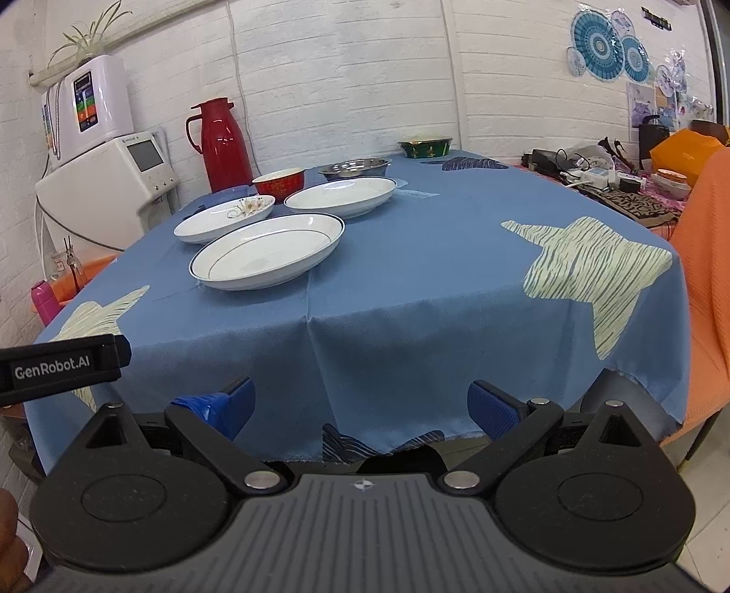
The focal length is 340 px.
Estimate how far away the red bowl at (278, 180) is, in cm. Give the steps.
Actual span ~ 9.3 cm
Edges: (257, 193), (304, 180)
Apparent span = sqrt((304 - 257)**2 + (193 - 180)**2) = 49 px
Depth = focal length * actual span / apparent span = 340 * 9.3 / 49 = 64.5 cm
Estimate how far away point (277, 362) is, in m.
0.276
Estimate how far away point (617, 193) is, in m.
0.752
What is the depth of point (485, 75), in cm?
91.6
